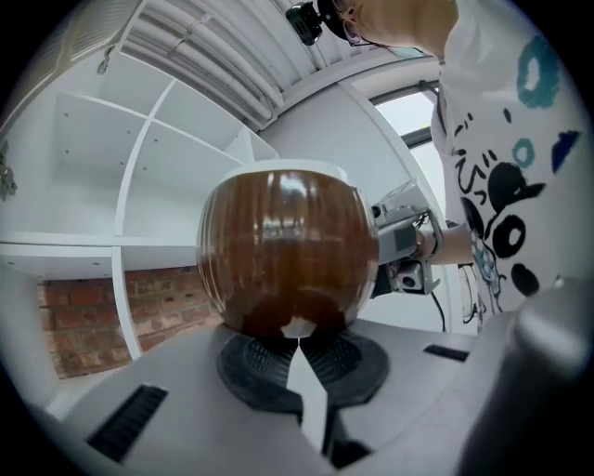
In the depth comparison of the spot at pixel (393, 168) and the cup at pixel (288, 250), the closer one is the cup at pixel (288, 250).
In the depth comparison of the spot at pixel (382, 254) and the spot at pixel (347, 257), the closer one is the spot at pixel (347, 257).
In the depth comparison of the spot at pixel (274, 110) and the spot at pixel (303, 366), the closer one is the spot at pixel (303, 366).
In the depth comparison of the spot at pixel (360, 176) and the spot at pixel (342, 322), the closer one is the spot at pixel (342, 322).
